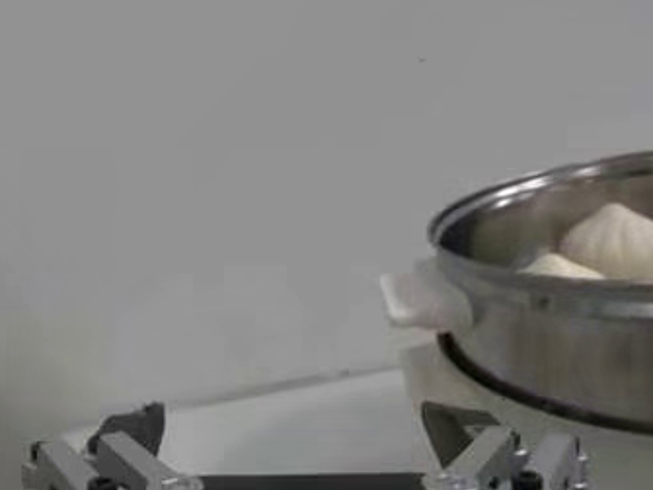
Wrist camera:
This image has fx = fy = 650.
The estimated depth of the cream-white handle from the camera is 37cm.
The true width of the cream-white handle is 4cm.
